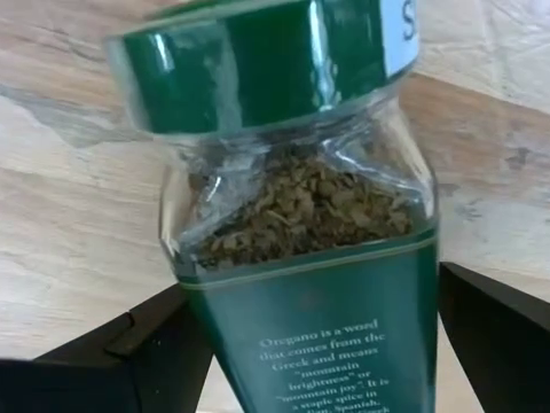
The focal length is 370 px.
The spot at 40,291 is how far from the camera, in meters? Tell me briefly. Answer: Looks like 0.116 m.
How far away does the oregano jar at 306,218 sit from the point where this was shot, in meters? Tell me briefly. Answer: Roughly 0.062 m.
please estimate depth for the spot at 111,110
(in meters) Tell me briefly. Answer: Around 0.087 m.
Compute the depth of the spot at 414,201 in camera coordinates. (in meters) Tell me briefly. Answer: 0.062 m from the camera.
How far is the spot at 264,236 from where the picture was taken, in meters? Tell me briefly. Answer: Estimated at 0.063 m.
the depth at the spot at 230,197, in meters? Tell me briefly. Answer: Estimated at 0.064 m.
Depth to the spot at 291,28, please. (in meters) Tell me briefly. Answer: Around 0.051 m.
